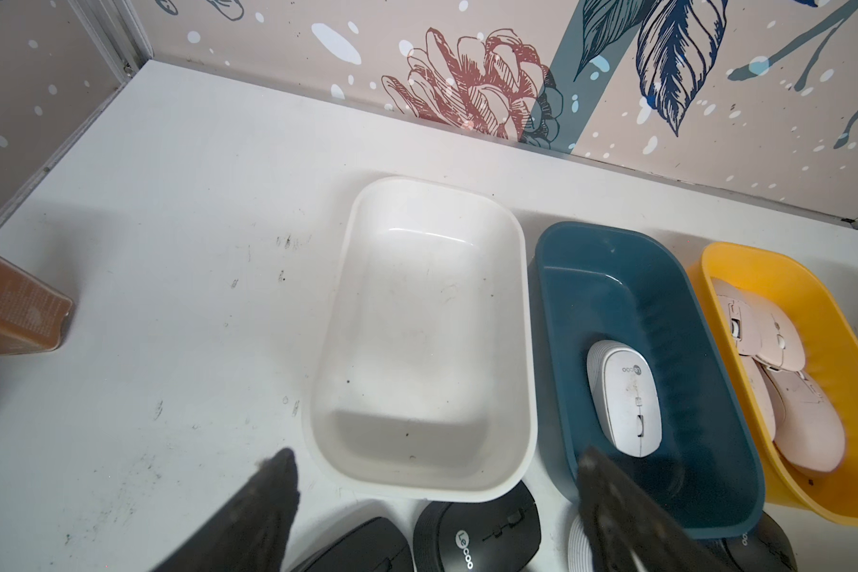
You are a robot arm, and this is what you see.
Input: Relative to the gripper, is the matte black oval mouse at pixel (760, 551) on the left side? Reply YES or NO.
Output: NO.
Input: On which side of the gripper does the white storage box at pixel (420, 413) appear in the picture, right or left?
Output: Left.
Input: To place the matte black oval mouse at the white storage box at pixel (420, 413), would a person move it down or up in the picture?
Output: Up.
